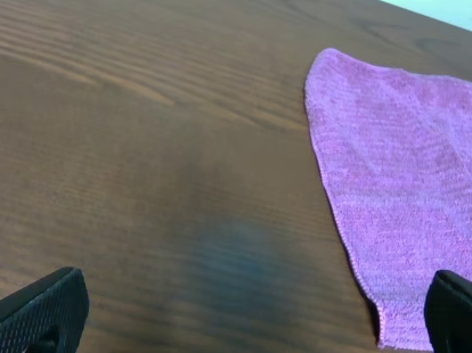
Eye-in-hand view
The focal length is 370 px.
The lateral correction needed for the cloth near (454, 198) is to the right.
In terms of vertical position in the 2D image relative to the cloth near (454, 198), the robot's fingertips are further down.
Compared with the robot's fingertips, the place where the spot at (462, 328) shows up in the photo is lower.
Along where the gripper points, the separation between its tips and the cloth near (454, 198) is 20.1 centimeters.
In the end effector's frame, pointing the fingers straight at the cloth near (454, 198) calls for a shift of 17.4 centimeters right and 10.0 centimeters down.
